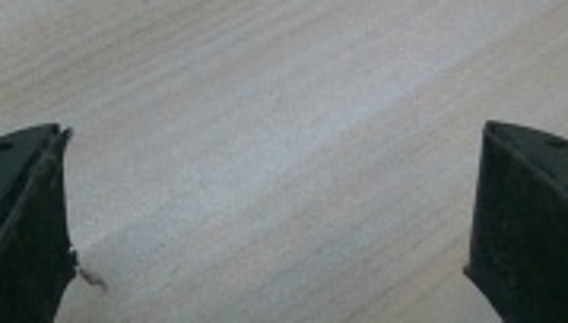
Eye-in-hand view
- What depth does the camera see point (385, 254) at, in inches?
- 5.0 in
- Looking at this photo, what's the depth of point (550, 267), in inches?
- 3.3 in
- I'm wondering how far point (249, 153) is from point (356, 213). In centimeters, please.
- 2.3 cm
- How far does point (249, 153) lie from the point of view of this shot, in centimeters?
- 13.2 cm
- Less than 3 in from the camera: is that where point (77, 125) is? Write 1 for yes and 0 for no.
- 0
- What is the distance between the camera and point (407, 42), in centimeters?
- 14.9 cm
